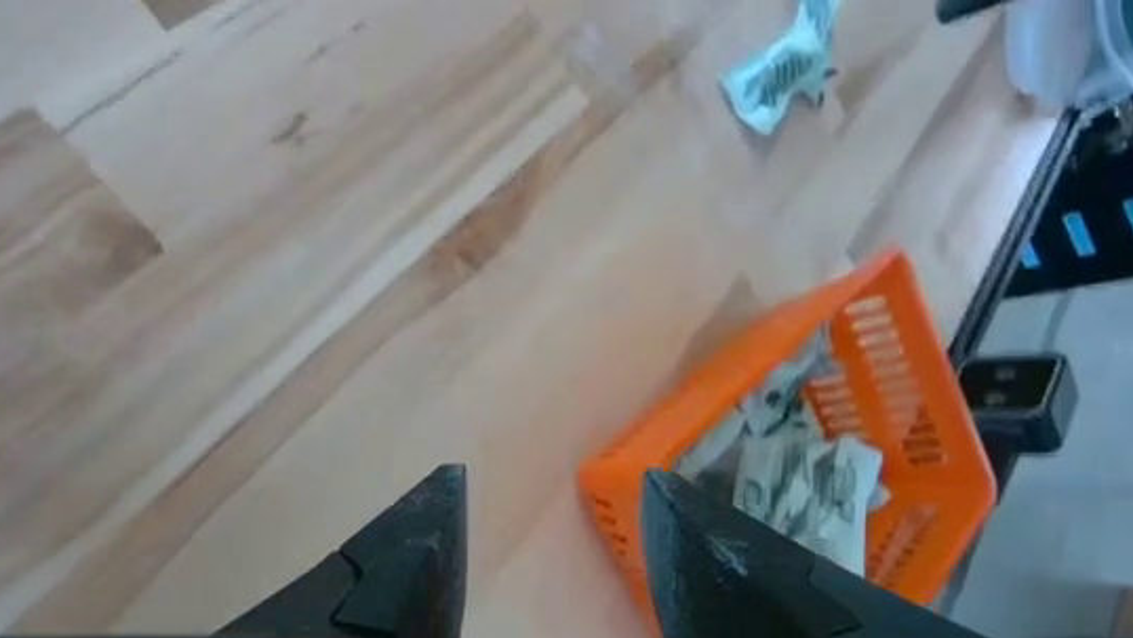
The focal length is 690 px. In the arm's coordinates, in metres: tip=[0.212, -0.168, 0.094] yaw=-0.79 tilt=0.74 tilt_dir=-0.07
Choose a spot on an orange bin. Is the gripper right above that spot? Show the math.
Orange bin: pixel (885, 399)
Spot straight below the gripper: (335, 486)
Offset right in the picture: about 0.213 m
Offset up in the picture: about 0.032 m
Picture right, in the arm's axes = (cos(yaw), sin(yaw)) = (cos(-0.79), sin(-0.79)) = (0.704, -0.710)
Picture up, in the arm's axes = (-sin(yaw), cos(yaw)) = (0.710, 0.704)
Move = offset right * picture right + offset up * picture up = 0.213 * (0.704, -0.710) + 0.032 * (0.710, 0.704) = (0.173, -0.129) m
New position = tip + move = (0.212, -0.168) + (0.173, -0.129) = (0.385, -0.297) m
Distance to move = sqrt(0.173^2 + (-0.129)^2) = 0.216 m
Lined up (within 0.02 m)? 0.216 >= 0.02, so no
